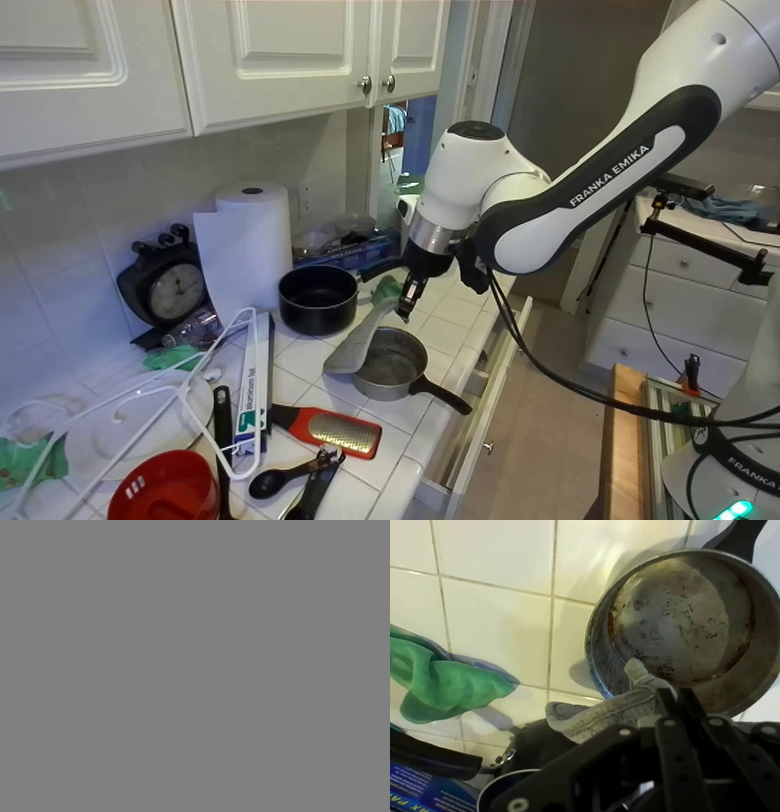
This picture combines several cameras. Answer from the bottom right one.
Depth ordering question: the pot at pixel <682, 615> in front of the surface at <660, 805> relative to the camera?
No
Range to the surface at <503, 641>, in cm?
35.9 centimeters
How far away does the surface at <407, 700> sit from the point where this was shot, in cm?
35.5 centimeters
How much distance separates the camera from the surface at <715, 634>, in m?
0.307 meters
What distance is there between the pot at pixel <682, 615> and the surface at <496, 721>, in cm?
26.9 centimeters
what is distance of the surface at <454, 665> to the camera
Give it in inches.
14.3 inches
